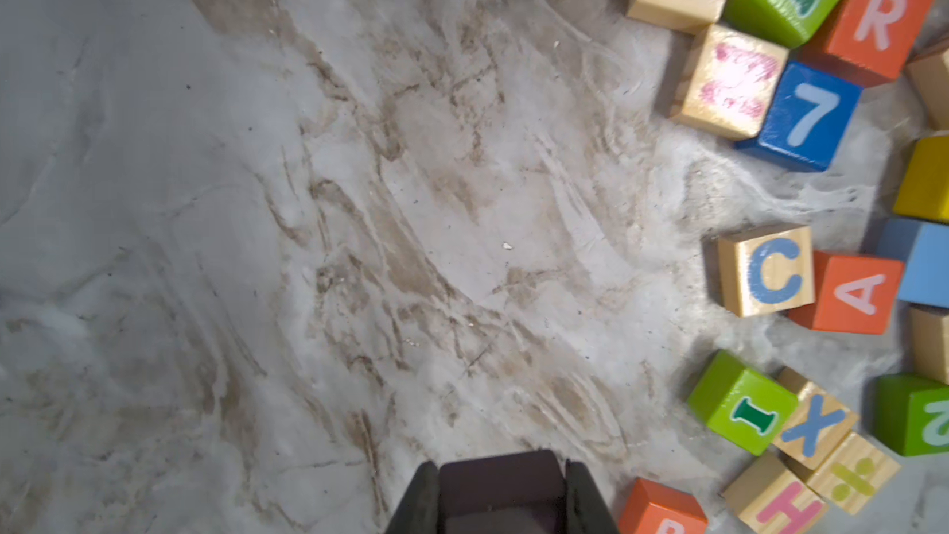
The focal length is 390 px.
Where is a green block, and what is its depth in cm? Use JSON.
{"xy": [746, 406], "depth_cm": 15.7}
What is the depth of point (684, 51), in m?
0.149
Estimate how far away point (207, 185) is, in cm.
16.0
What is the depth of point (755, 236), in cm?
15.0
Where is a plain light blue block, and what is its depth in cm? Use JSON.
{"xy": [945, 254], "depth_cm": 15.0}
